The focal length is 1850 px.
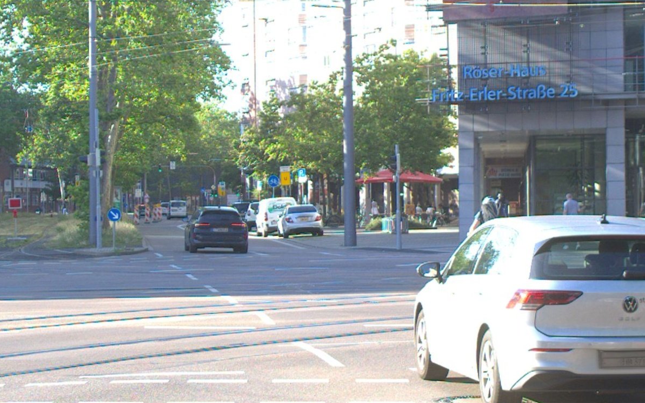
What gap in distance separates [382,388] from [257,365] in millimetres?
2448

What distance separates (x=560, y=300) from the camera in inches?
497

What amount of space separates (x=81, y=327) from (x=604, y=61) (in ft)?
139

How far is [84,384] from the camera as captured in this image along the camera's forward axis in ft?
52.4

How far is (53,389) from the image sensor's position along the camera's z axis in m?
15.6

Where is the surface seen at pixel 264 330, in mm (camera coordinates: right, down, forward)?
(-716, 1586, 22822)

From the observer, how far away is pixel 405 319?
81.2 ft

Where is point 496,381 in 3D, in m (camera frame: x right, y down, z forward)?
(1.30, 1.34, 13.85)

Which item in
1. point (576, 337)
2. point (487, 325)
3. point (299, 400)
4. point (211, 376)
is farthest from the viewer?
point (211, 376)

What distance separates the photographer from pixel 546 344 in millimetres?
12644

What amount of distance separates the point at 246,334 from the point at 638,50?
1684 inches

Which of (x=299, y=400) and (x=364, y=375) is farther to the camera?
(x=364, y=375)

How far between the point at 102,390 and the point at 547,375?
14.5 feet

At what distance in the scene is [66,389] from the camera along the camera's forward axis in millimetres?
15542

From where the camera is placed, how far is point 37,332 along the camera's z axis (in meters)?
22.4

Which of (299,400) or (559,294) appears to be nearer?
(559,294)

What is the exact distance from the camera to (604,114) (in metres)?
63.3

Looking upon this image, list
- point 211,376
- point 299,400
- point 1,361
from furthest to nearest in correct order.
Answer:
point 1,361
point 211,376
point 299,400

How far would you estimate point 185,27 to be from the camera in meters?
76.7

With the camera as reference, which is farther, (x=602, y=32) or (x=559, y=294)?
(x=602, y=32)

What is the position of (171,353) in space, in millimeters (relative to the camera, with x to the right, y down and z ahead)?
(-1584, 1587, 19395)

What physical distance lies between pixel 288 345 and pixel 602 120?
4418cm

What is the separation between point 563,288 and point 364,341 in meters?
8.44
